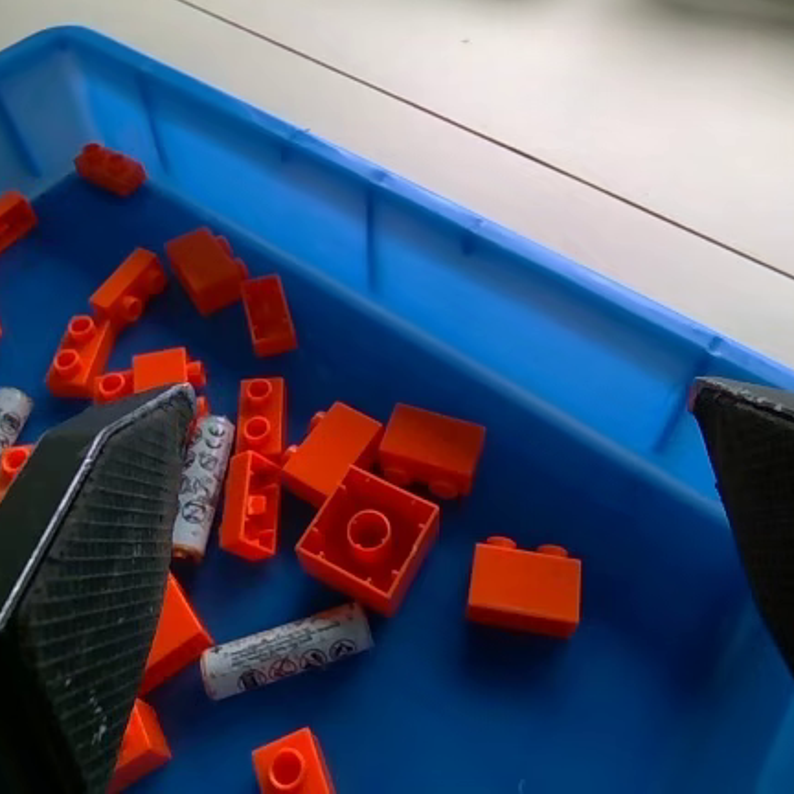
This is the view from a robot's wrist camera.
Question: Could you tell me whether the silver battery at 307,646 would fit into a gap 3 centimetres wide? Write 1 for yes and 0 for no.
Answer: 1

